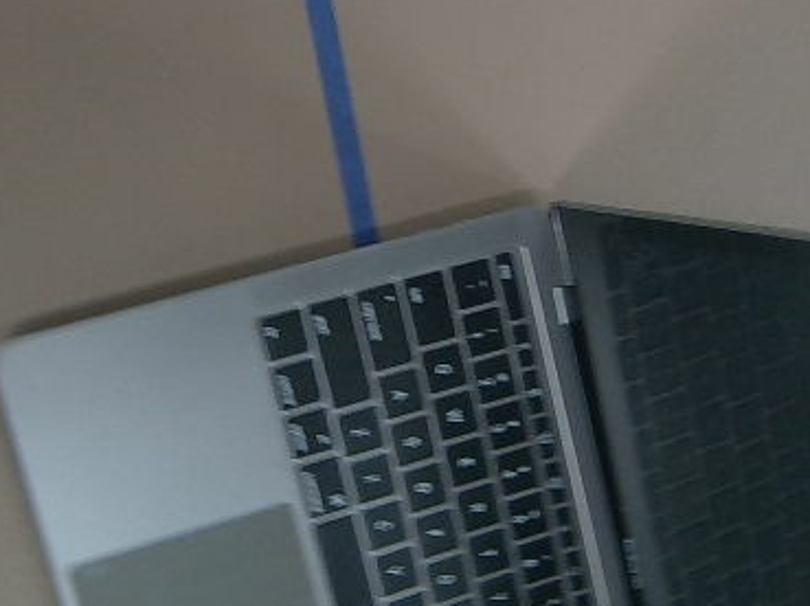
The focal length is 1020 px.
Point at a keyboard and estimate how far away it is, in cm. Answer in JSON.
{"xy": [407, 380], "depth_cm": 39.1}
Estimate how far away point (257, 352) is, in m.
0.380
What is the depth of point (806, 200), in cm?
41.7
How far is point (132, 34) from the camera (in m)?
0.366
